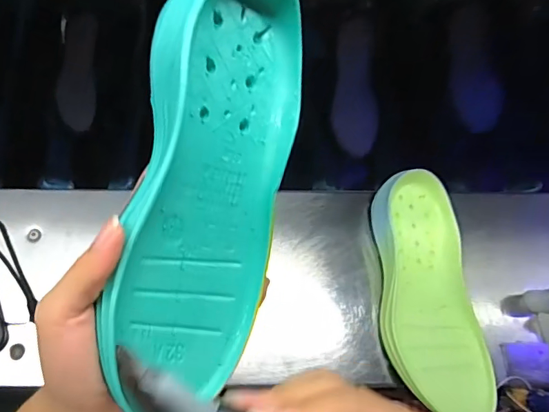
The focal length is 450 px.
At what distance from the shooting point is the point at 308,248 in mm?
572

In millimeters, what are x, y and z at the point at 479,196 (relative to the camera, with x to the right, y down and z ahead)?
(249, -10, 625)

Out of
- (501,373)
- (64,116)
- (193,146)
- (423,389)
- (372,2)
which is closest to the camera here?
(193,146)

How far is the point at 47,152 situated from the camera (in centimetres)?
60.3

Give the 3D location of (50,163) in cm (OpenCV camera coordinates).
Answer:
(-31.7, -6.0, 60.0)

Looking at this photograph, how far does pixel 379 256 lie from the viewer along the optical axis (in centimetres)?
57.7

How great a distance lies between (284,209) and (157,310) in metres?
0.367

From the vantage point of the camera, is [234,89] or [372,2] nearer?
[234,89]

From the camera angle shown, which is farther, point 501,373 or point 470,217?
point 470,217

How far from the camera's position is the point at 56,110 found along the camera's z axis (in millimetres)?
616

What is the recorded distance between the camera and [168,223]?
0.217m

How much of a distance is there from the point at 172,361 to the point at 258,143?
0.122 m

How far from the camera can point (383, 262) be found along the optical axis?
56.8cm

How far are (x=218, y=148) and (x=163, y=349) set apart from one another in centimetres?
10.5

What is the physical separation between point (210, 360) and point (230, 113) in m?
0.129

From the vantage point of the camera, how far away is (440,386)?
1.663 feet

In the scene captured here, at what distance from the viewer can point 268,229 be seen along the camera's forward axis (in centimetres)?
24.9

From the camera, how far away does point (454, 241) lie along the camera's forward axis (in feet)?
1.871

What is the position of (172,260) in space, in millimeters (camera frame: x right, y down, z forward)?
(-52, 27, 221)

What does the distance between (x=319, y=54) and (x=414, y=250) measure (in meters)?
0.320

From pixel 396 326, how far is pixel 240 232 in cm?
34.5

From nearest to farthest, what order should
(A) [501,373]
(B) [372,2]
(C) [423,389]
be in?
(C) [423,389] → (A) [501,373] → (B) [372,2]
